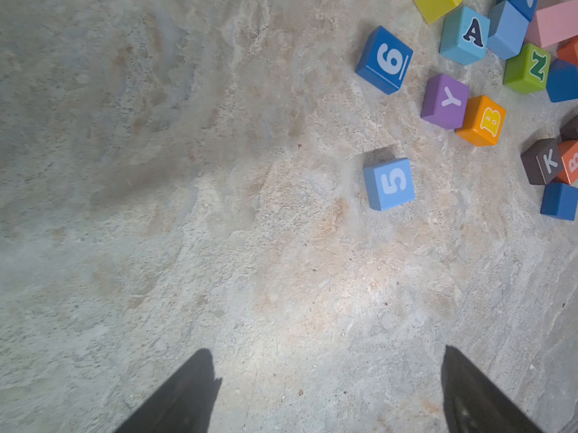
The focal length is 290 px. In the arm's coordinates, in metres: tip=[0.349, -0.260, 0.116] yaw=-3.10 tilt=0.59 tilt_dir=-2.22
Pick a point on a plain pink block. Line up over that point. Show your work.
Plain pink block: pixel (556, 24)
Going straight down, the gripper lands at: (269, 270)
Error right in the image ≈ 0.243 m
Error up in the image ≈ 0.181 m
Image right, in the arm's axes = (cos(yaw), sin(yaw)) = (cos(-3.10), sin(-3.10)) = (-0.999, -0.042)
Image up, in the arm's axes = (-sin(yaw), cos(yaw)) = (0.042, -0.999)
Move = error right × image right + error up × image up = 0.243 × (-0.999, -0.042) + 0.181 × (0.042, -0.999) = (-0.235, -0.191) m
Target = tip + move = (0.349, -0.260) + (-0.235, -0.191) = (0.114, -0.451) m
Length of the move = √((-0.235)² + (-0.191)²) = 0.303 m
Lined up before the move (within 0.02 m)? 0.303 ≥ 0.02, so no
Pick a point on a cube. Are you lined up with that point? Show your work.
Cube: pixel (390, 187)
Going straight down, the gripper lands at: (269, 270)
Error right in the image ≈ 0.080 m
Error up in the image ≈ 0.050 m
Image right, in the arm's axes = (cos(yaw), sin(yaw)) = (cos(-3.10), sin(-3.10)) = (-0.999, -0.042)
Image up, in the arm's axes = (-sin(yaw), cos(yaw)) = (0.042, -0.999)
Move = error right × image right + error up × image up = 0.080 × (-0.999, -0.042) + 0.050 × (0.042, -0.999) = (-0.078, -0.053) m
Target = tip + move = (0.349, -0.260) + (-0.078, -0.053) = (0.271, -0.313) m
Length of the move = √((-0.078)² + (-0.053)²) = 0.094 m
Lined up (within 0.02 m)? 0.094 ≥ 0.02, so no
